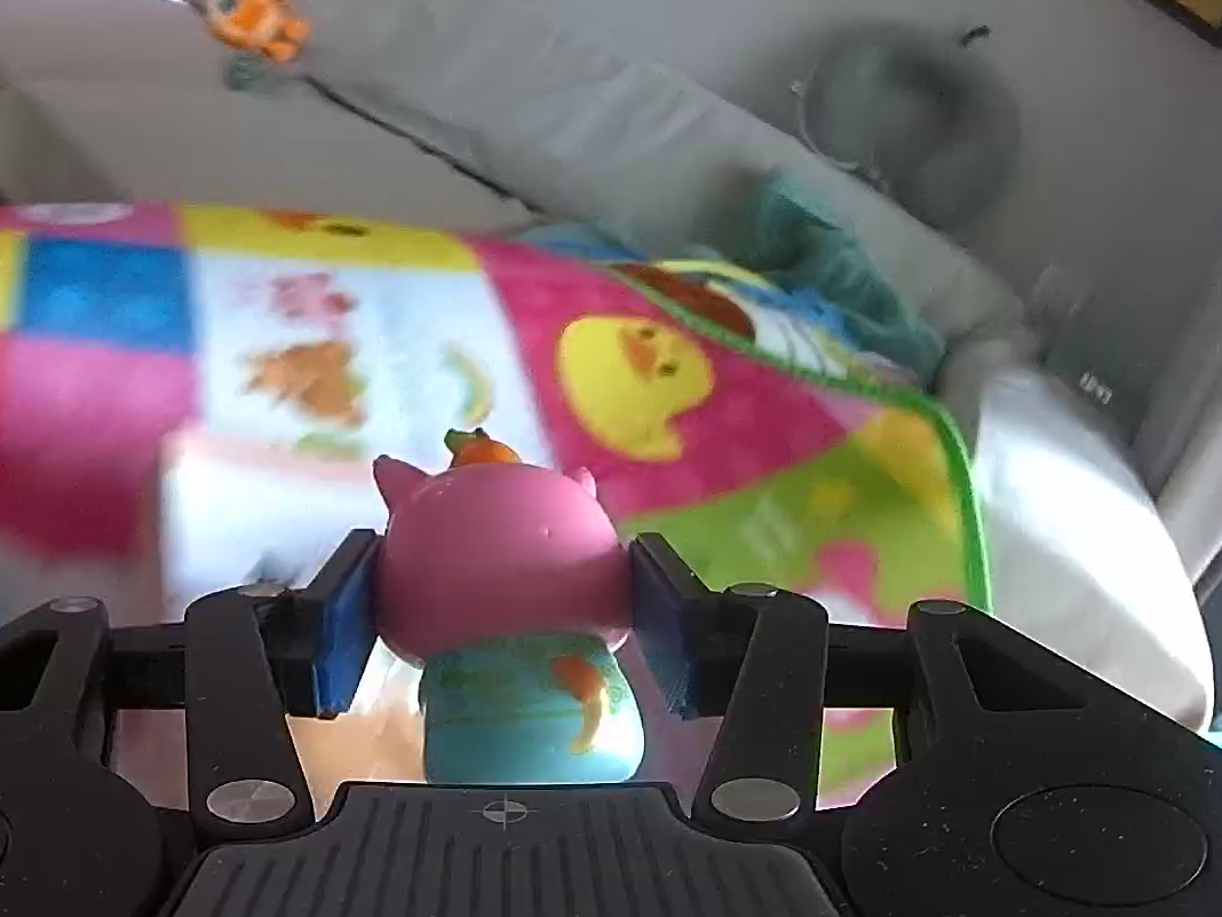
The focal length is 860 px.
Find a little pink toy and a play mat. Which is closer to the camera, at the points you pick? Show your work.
Little pink toy: pixel (500, 563), depth ≈ 12.3 cm
Play mat: pixel (65, 323), depth ≈ 37.4 cm
Depths: 12.3 < 37.4
Closer: little pink toy
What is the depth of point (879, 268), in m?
0.999
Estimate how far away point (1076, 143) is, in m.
1.040
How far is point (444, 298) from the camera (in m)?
0.530
